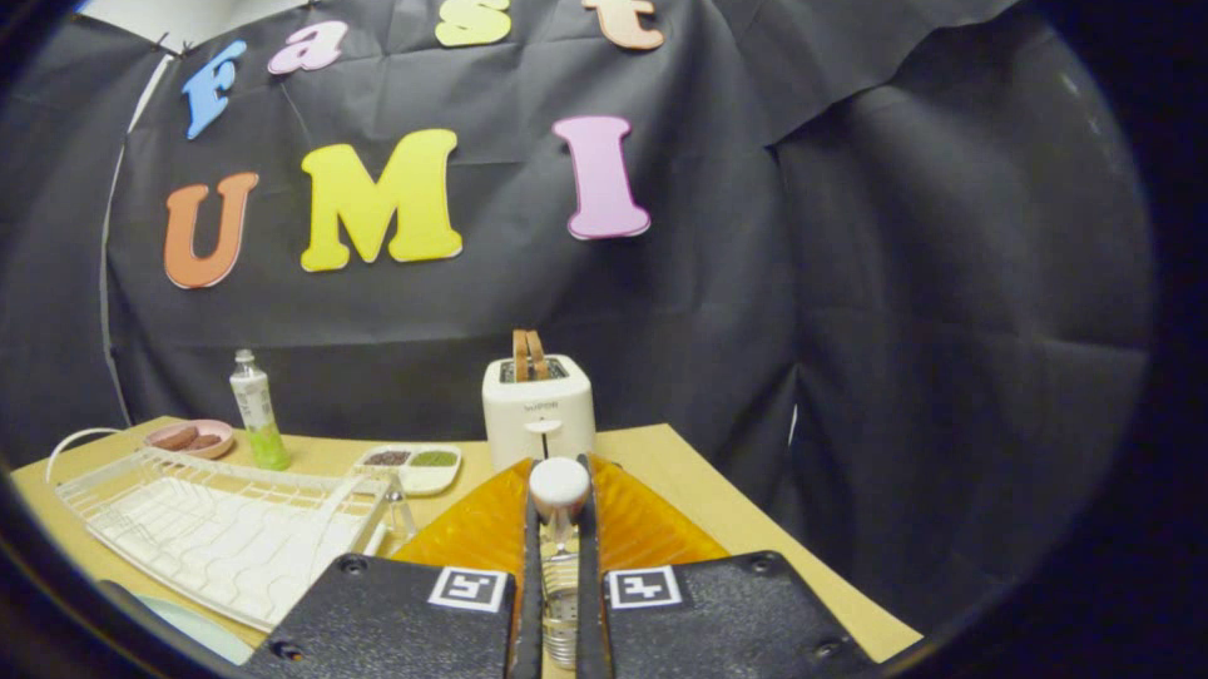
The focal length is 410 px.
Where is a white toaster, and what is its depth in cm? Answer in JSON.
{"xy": [536, 410], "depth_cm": 38.7}
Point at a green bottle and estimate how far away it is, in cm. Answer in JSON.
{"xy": [247, 378], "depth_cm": 44.8}
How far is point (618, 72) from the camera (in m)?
0.799
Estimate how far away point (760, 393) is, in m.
0.776
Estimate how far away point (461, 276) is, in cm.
74.3
